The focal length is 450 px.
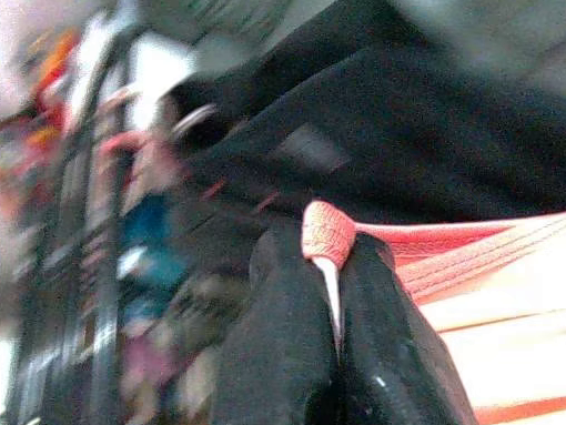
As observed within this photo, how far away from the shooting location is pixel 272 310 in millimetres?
65

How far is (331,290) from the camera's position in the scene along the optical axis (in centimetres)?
7.1

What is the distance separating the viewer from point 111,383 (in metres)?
0.370

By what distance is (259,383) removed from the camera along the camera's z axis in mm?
57

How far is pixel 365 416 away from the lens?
2.22 inches

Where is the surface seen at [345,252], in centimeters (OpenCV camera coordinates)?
(1.1, 0.7, 7.9)

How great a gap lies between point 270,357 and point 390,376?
15 millimetres

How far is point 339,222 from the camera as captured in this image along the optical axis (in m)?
0.084

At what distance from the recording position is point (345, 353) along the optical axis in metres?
0.062

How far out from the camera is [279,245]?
7.8 cm

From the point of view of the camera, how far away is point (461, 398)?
0.057m

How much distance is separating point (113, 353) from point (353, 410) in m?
0.373

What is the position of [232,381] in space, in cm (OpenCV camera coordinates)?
(-0.7, 2.3, 6.0)

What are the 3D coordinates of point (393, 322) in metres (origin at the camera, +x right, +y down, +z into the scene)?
(0.015, 0.015, 0.062)
